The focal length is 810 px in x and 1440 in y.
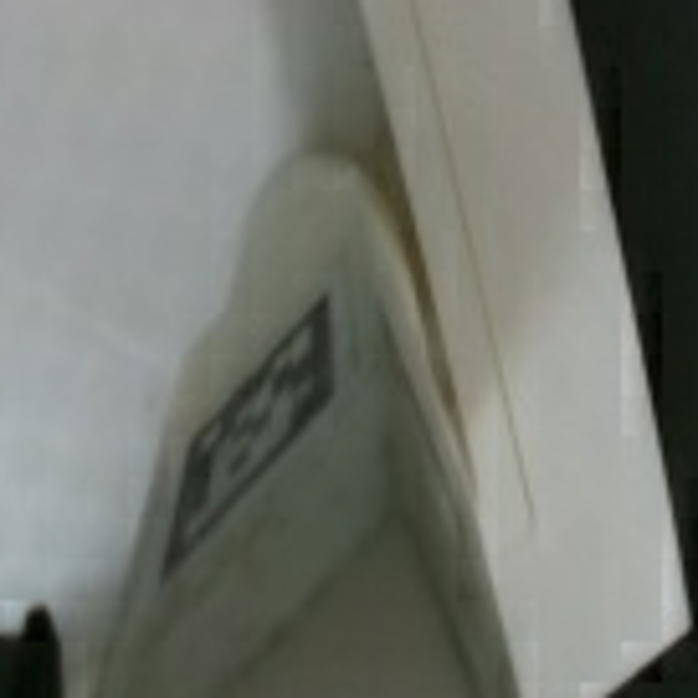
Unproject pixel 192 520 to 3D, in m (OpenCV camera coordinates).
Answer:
(-0.017, 0.011, 0.089)

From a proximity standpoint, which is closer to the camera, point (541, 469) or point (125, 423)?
point (541, 469)

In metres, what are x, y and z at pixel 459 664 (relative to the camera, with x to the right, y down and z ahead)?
(0.008, 0.013, 0.062)

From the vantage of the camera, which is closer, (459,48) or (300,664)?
(300,664)

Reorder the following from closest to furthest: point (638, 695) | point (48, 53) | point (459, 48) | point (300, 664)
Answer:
point (300, 664), point (459, 48), point (48, 53), point (638, 695)

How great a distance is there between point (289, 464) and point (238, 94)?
0.229 feet

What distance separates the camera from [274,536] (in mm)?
72

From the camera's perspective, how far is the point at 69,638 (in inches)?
6.19

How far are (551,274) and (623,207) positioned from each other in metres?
0.03

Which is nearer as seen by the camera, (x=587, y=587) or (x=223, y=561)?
(x=223, y=561)

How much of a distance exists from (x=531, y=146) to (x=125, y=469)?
0.08 metres

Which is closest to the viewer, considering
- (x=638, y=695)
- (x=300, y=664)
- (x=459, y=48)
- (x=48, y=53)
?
(x=300, y=664)

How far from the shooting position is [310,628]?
0.06 m

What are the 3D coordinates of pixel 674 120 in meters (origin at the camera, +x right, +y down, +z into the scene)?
(0.059, -0.023, 0.147)

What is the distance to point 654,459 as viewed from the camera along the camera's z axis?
129mm

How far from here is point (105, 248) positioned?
0.14 metres

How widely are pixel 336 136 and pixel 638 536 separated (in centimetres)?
6.3

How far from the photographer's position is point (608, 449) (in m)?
0.13

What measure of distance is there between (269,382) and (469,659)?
42 millimetres

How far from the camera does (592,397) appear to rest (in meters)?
0.13

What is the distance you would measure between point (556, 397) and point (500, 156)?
24 mm

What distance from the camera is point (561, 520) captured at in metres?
0.13

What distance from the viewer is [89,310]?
147 mm
